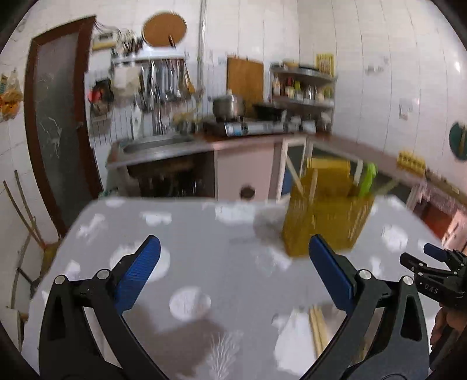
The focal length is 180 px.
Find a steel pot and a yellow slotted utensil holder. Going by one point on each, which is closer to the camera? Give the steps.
Steel pot: pixel (228, 106), depth: about 118.5 cm
Yellow slotted utensil holder: pixel (324, 222), depth: about 26.9 cm
Comparison: 26.9 < 118.5
Closer to the camera: yellow slotted utensil holder
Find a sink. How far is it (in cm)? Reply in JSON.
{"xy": [154, 144], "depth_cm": 102.6}
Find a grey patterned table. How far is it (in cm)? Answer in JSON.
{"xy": [186, 233], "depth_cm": 35.5}
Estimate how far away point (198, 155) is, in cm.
121.2
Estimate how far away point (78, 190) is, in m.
1.100
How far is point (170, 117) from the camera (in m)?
1.295
